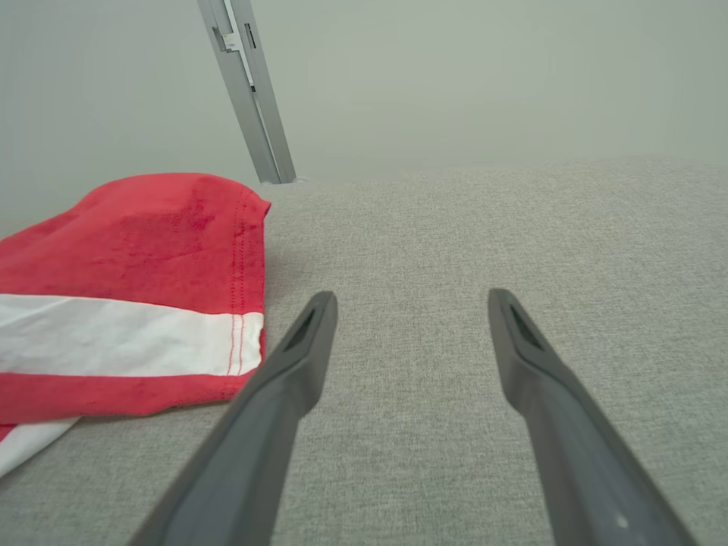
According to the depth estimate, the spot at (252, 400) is 7 cm from the camera.
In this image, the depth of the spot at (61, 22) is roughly 60 cm.
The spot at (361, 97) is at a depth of 65 cm.
